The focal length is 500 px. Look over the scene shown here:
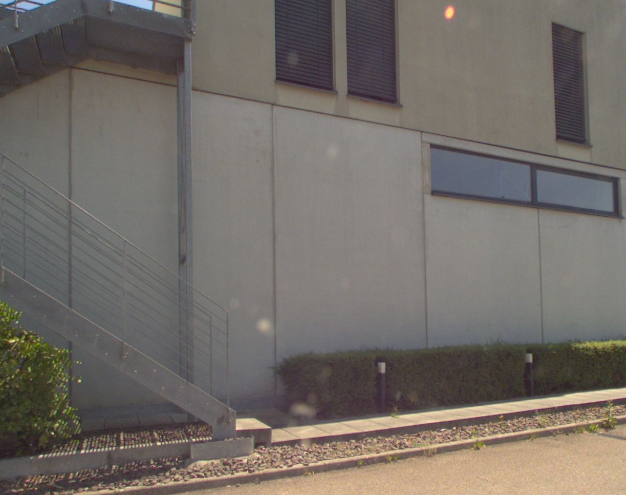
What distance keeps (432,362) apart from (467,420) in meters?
1.30

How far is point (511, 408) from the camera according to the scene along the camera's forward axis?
6761mm

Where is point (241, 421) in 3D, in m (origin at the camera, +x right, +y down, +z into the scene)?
(-0.80, 1.98, 5.55)

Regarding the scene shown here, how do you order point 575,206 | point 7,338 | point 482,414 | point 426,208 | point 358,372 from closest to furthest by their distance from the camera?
1. point 7,338
2. point 482,414
3. point 358,372
4. point 426,208
5. point 575,206

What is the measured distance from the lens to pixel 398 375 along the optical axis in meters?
7.23

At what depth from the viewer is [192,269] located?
24.2ft

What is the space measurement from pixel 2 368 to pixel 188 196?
299cm

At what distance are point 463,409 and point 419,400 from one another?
0.70m

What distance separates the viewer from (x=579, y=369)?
8.58m

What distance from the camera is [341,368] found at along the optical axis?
6.90 meters

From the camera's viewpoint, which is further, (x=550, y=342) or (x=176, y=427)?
(x=550, y=342)

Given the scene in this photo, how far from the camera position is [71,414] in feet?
16.7

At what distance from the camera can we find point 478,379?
775cm

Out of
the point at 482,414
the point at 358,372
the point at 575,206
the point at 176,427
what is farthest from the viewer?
the point at 575,206

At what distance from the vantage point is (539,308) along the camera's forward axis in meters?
10.0

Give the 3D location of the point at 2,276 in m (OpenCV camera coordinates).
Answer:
(-2.79, 0.29, 4.70)

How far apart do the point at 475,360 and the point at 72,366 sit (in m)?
5.79

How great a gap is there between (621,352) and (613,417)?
3044 mm

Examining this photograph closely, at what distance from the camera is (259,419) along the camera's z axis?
5740mm

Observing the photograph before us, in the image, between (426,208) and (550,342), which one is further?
(550,342)

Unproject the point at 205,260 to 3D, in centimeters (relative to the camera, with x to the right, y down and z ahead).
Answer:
(-159, 21, 766)

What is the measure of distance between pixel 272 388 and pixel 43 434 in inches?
137

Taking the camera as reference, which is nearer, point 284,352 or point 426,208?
point 284,352
